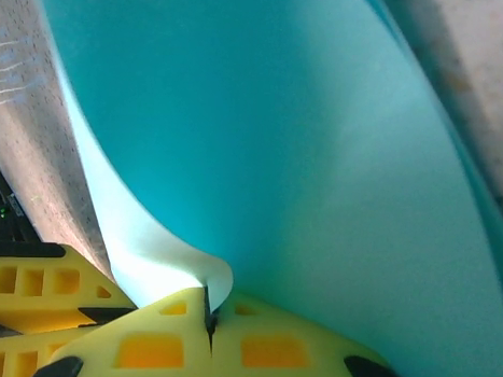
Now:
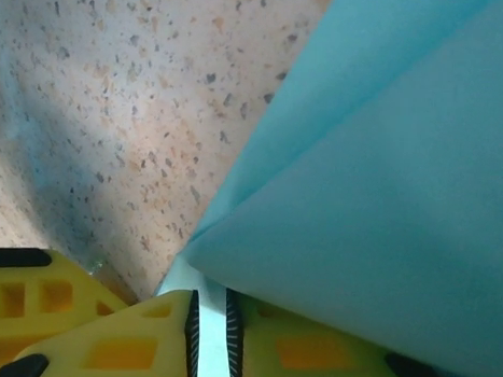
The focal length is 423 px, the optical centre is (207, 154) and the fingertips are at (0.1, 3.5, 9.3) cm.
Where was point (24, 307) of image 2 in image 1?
[42, 288]
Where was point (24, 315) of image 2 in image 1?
[42, 294]
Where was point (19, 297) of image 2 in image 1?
[40, 280]
